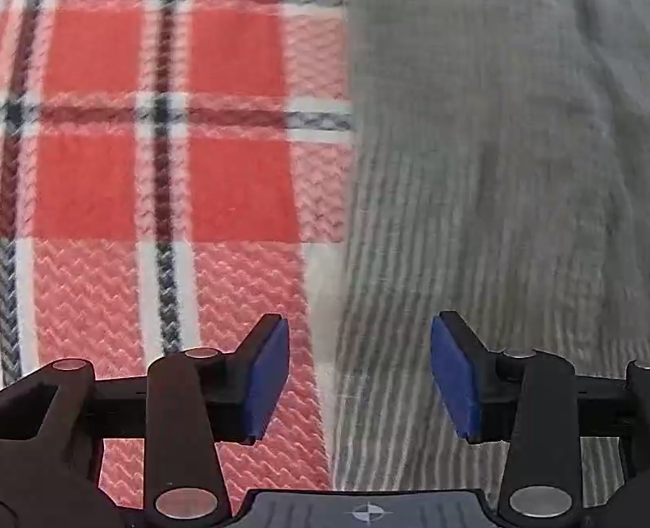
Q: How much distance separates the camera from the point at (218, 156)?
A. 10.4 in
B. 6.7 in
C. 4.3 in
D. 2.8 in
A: B
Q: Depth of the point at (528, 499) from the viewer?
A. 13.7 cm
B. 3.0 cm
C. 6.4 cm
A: C
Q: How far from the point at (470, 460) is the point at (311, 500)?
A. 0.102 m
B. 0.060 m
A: A
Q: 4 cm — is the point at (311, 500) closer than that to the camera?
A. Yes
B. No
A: B
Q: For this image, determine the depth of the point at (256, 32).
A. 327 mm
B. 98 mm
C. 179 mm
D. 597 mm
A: C
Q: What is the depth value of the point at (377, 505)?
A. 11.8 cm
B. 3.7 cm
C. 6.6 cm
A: C
